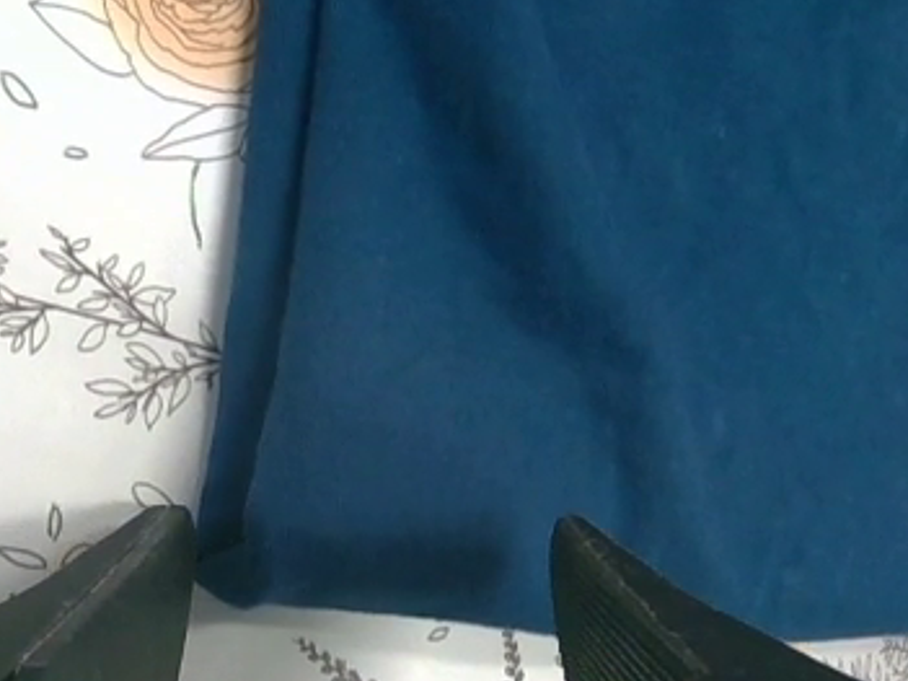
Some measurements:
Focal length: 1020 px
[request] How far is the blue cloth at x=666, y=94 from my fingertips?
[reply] 0.103 m.
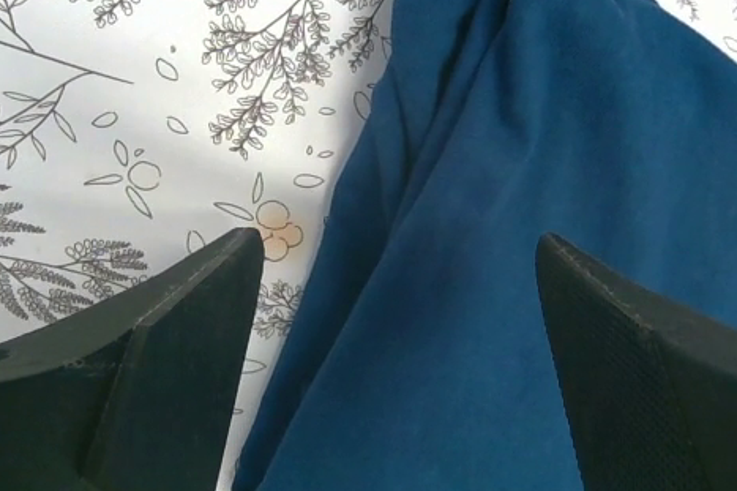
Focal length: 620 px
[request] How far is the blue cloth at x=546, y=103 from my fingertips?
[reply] 0.060 m.
